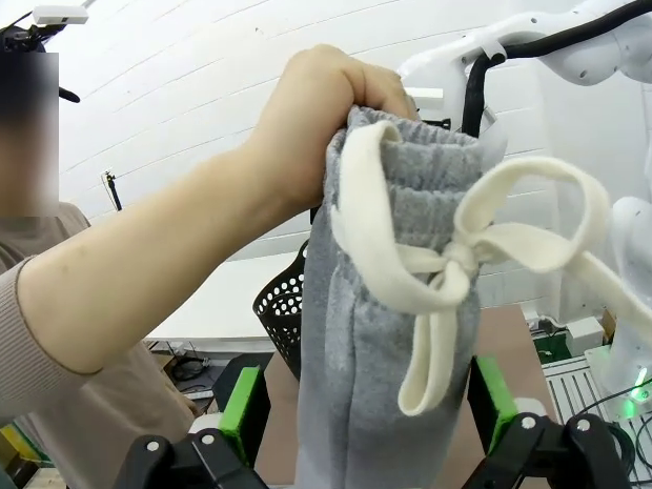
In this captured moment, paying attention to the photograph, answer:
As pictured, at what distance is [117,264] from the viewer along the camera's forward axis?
0.174m

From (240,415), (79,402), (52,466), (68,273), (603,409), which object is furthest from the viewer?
(52,466)

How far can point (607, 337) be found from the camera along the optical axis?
4.223 ft

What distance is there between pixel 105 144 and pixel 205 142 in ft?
2.445

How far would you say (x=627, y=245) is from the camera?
525 millimetres

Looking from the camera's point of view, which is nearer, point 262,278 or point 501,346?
point 501,346

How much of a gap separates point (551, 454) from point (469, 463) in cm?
49.7

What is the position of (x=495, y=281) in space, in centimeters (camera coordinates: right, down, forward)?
(84.9, 18.3, 176.9)

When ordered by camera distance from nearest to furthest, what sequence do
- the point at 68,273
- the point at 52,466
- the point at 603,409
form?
the point at 68,273
the point at 603,409
the point at 52,466

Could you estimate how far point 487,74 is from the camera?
1.401m

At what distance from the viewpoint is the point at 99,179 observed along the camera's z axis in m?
2.110

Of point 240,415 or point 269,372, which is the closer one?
point 240,415

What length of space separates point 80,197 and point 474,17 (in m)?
2.569

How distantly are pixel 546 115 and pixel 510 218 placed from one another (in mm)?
512

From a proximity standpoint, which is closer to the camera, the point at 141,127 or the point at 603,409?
the point at 603,409

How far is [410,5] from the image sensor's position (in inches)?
56.21

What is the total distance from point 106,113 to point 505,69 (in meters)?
2.142

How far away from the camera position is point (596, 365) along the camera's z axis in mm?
678

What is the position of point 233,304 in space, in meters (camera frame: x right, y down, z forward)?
(-0.301, 0.196, 1.210)

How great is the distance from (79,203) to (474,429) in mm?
2650

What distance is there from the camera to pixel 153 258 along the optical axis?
176 mm

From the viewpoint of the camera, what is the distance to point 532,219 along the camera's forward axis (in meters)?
1.601

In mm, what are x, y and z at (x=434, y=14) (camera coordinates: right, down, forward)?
(479, -1017, 1417)
